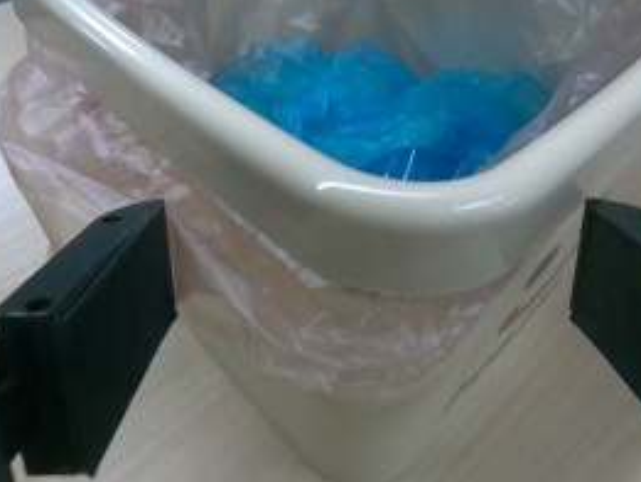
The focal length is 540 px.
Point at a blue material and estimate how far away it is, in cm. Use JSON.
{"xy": [401, 126], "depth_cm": 18.6}
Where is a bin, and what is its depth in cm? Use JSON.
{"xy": [364, 281], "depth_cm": 8.8}
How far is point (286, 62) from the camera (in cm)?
20.4
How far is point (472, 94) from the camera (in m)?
0.200
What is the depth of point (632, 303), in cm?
8.3
